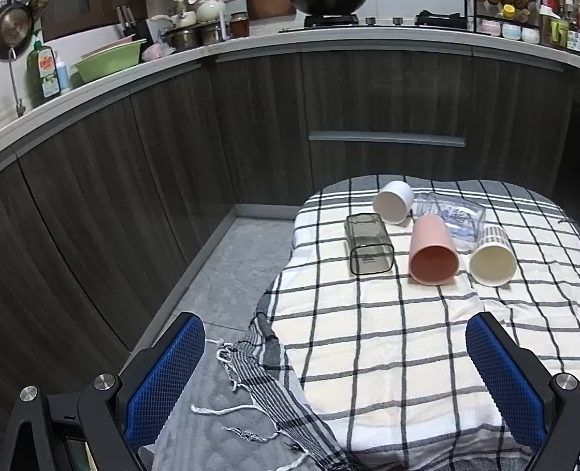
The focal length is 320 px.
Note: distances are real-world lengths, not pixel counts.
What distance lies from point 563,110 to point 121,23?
1.970 m

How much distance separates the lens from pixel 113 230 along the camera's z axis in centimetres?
80.9

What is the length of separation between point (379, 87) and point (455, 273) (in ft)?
2.679

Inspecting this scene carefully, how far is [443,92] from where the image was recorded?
923 millimetres

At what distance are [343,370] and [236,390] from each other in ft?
0.456

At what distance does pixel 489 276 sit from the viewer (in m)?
0.409

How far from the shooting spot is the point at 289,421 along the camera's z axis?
0.895 feet

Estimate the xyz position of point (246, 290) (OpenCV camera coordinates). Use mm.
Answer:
(-166, 207, 1185)

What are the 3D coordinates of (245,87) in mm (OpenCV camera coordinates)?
(-189, -570, 1140)

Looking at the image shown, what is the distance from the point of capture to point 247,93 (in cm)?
115.3

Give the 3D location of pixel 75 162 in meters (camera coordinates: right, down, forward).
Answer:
(-0.543, -0.171, 0.650)

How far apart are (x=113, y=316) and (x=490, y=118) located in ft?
4.577

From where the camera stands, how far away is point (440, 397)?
0.974 feet

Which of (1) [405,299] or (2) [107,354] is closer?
(1) [405,299]

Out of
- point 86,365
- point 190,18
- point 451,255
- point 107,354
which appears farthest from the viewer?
point 190,18

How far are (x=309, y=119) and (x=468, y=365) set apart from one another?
1.033 meters

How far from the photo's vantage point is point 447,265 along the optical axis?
1.389 feet

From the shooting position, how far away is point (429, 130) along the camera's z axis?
1.028m

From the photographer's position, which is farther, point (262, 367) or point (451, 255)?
point (451, 255)

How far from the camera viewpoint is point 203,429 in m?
0.239

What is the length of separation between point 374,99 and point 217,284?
911 mm

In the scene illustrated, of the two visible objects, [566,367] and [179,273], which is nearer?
[566,367]

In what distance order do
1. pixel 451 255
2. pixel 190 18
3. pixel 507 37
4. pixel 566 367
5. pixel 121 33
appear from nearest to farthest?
pixel 566 367 → pixel 451 255 → pixel 507 37 → pixel 121 33 → pixel 190 18
